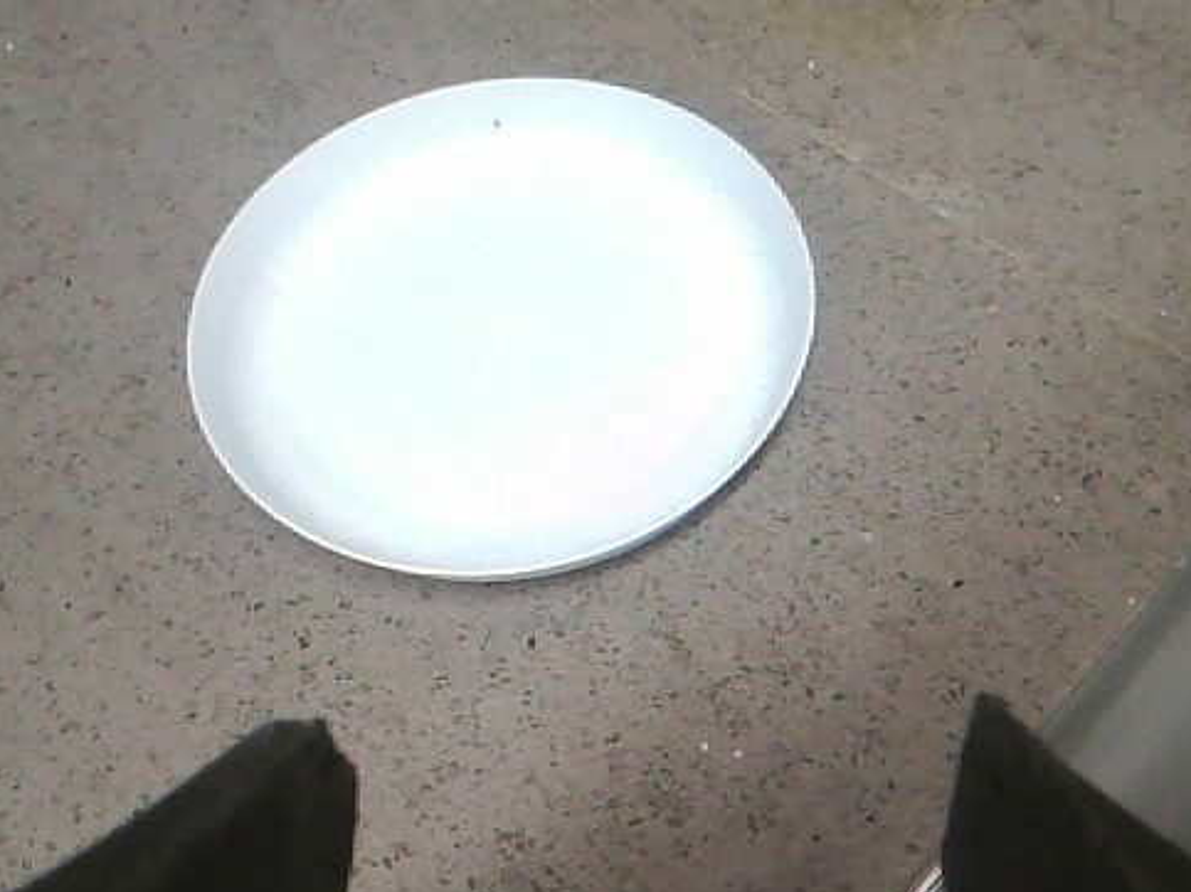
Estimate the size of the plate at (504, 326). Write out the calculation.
True size: about 18.3 cm
Edge pixels: (188, 328), (812, 328)
Size in the image = 812 - 188 = 624 px
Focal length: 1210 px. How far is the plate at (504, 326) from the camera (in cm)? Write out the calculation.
Depth = focal length * true size / size in the image = 1210 * 18.3 / 624 = 35.5 cm
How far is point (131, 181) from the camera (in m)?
0.418
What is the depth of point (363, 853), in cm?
29.9
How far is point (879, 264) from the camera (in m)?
0.379
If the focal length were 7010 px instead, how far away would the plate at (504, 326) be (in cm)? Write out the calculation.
Depth = focal length * true size / size in the image = 7010 * 18.3 / 624 = 205.6 cm
